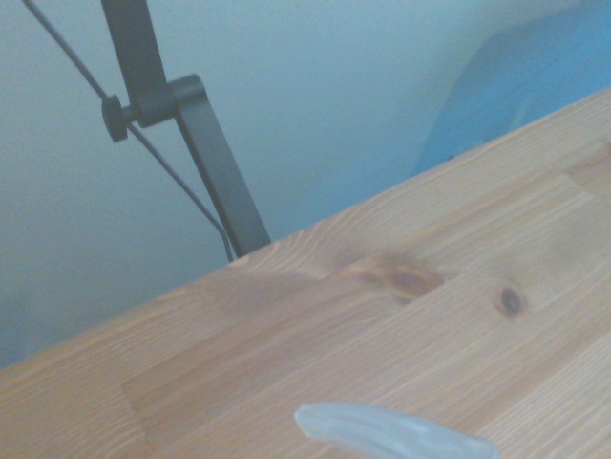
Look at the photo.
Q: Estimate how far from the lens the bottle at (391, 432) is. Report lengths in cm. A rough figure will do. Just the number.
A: 30
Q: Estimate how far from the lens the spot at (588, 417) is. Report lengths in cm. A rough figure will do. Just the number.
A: 32
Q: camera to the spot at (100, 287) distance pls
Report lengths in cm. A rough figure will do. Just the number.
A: 76
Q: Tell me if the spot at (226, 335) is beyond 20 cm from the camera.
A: yes
